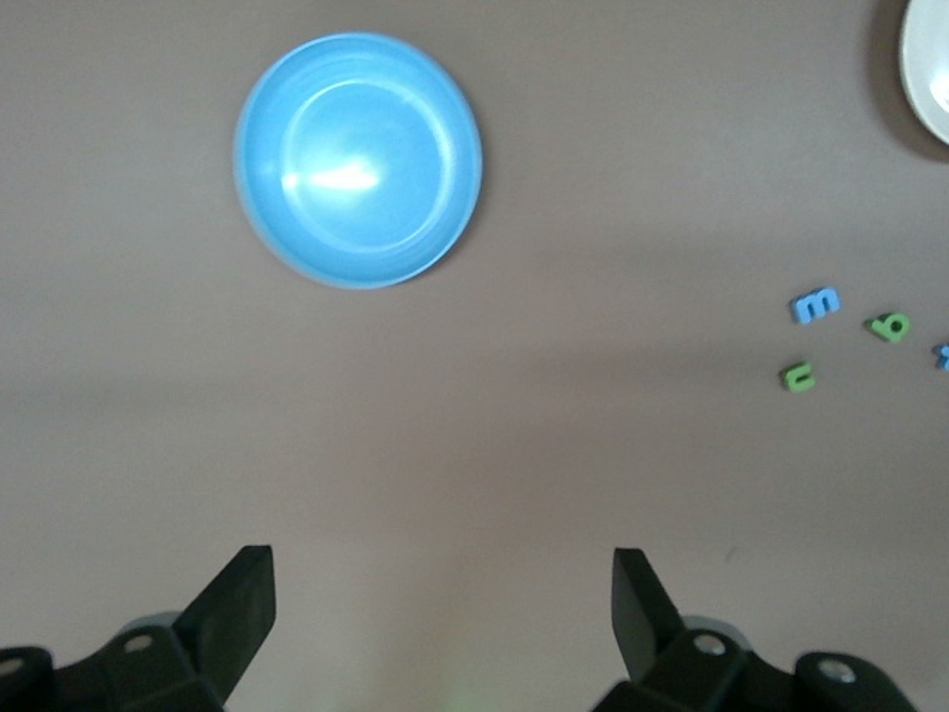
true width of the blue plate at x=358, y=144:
20.2 centimeters
